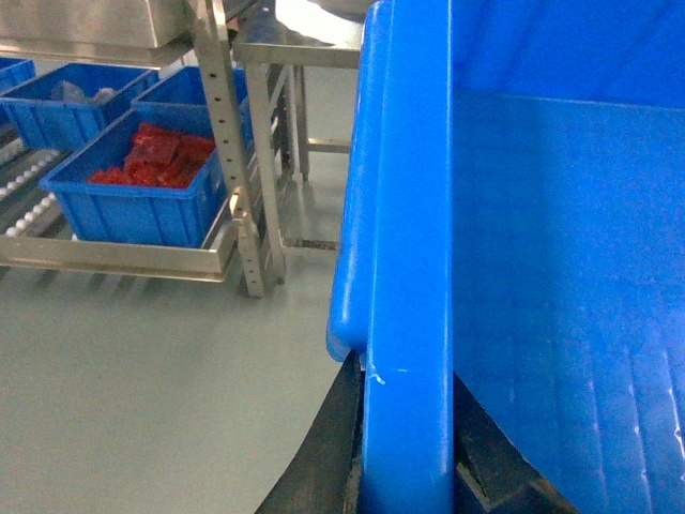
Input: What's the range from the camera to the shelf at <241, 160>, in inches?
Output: ~37.9 inches.
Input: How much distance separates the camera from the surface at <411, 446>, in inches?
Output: ~2.6 inches.
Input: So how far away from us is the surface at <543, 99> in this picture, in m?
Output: ~0.282 metres.
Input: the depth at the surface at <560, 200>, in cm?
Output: ~26.8 centimetres.
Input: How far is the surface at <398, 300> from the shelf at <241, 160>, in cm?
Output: ~95.8 centimetres.
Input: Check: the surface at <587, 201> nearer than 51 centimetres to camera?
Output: Yes.
